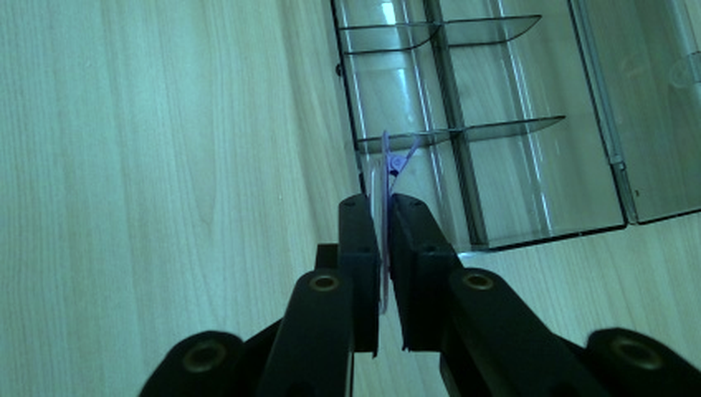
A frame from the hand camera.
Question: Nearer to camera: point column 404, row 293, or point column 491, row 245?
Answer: Point column 404, row 293.

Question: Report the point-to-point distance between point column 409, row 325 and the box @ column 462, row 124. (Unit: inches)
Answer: 6.1 inches.

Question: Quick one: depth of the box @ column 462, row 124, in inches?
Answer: 8.1 inches.

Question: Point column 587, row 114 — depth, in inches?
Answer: 8.8 inches.

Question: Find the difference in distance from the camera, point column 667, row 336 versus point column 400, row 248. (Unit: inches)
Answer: 5.2 inches.

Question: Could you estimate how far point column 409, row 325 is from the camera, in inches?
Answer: 3.1 inches.

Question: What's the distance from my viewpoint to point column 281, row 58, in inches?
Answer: 7.9 inches.

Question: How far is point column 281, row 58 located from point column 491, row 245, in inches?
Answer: 6.3 inches.

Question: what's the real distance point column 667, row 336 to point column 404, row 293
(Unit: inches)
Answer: 9.2 inches.

